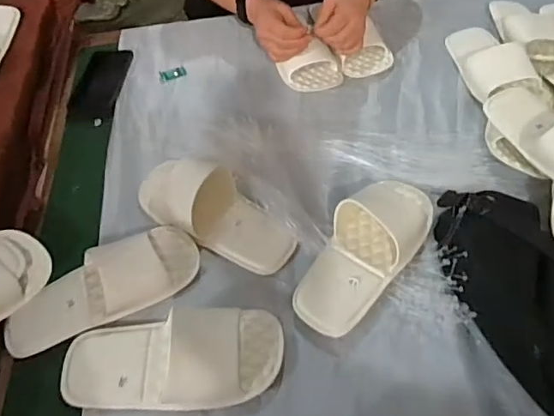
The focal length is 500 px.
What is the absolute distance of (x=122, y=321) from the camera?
1.950 feet

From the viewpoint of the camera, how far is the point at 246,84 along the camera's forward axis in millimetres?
831

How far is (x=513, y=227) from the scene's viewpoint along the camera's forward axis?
1.804ft

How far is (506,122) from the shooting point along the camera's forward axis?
27.15 inches

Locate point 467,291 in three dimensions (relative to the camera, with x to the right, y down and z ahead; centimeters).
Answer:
(20.7, 8.6, 56.7)

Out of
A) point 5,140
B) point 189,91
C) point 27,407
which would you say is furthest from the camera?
point 189,91

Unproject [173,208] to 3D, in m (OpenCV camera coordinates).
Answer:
(-0.133, -0.003, 0.656)

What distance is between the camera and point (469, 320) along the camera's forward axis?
56.9 cm

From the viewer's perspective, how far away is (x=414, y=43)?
877 mm

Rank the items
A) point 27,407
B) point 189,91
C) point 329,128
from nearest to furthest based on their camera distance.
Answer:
point 27,407
point 329,128
point 189,91

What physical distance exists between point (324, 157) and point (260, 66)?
247 millimetres

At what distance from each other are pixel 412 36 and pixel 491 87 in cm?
20.6

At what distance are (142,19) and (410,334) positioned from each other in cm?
141.0

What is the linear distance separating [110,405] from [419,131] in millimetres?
536

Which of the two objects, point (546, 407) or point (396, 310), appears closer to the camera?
point (546, 407)

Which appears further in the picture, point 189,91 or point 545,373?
point 189,91

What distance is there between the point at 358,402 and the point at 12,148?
53.1 centimetres

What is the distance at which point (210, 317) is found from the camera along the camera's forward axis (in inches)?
21.86

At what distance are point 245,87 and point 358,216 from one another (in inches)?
12.38

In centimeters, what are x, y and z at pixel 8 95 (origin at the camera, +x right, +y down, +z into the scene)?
(-39.6, -16.8, 72.4)

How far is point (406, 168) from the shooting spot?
0.707 meters

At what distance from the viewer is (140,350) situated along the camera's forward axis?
575 mm

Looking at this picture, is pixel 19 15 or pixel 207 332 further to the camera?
pixel 19 15
